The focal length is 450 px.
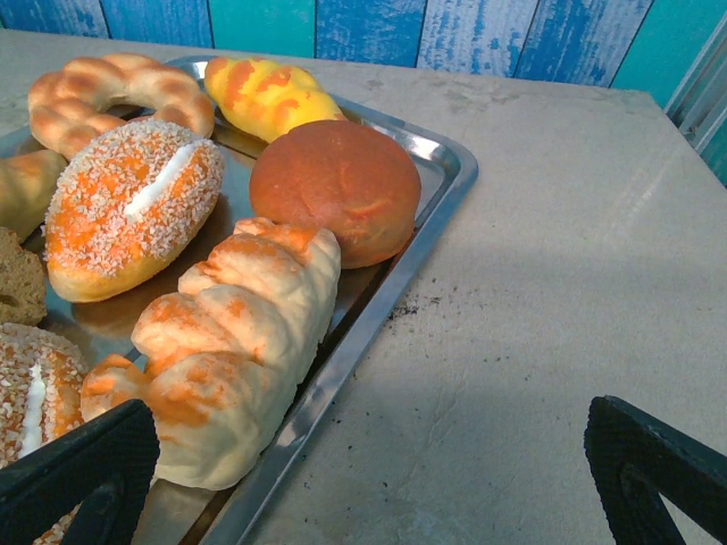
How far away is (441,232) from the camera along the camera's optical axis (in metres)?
0.251

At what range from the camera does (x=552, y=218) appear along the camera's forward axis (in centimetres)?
28.1

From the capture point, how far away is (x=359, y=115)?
324mm

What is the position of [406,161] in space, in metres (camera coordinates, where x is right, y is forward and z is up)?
(0.022, 0.235, 0.057)

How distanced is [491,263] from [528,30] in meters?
0.267

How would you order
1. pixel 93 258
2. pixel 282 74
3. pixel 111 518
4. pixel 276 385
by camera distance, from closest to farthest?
pixel 111 518 → pixel 276 385 → pixel 93 258 → pixel 282 74

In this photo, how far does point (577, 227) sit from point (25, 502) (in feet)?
0.944

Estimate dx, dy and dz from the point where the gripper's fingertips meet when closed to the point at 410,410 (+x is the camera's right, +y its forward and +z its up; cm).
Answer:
(1.8, 9.3, -2.7)

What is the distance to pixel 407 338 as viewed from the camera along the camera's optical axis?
0.212 meters

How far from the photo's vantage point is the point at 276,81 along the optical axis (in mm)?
286

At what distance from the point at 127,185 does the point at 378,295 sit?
12.2 cm

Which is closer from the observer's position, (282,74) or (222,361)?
(222,361)

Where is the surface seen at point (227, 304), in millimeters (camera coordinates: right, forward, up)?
(-47, 154, -12)

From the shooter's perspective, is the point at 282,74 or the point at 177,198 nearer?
the point at 177,198

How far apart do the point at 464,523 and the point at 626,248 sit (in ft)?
0.639

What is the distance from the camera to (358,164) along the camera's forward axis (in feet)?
0.712

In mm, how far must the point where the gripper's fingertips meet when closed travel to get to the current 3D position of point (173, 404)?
68

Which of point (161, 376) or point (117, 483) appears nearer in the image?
point (117, 483)

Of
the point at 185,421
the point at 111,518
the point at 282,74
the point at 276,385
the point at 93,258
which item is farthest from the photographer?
the point at 282,74

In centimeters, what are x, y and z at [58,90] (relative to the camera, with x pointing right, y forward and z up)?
(-18.5, 26.7, 10.9)

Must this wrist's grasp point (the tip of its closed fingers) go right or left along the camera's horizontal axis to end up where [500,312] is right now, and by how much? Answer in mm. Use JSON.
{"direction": "right", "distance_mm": 68}

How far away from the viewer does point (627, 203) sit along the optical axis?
29.8cm

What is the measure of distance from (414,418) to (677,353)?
141 mm

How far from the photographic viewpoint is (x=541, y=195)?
0.295 meters

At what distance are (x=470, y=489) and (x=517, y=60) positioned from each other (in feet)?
1.264

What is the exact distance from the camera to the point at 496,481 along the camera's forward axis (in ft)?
0.564

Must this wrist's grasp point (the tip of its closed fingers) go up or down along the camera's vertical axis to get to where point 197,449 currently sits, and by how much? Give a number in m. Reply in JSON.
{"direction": "down", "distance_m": 0.019}
